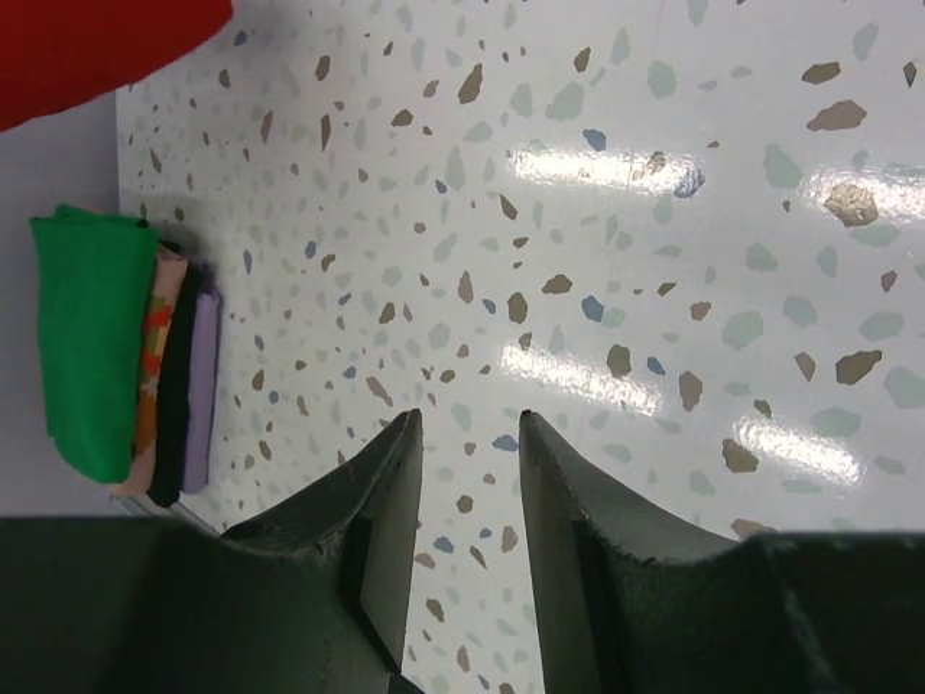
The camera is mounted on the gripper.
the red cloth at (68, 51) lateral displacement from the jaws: 21.1 cm left.
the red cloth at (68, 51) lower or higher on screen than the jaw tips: Higher.
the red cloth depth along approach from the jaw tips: 22.8 cm.
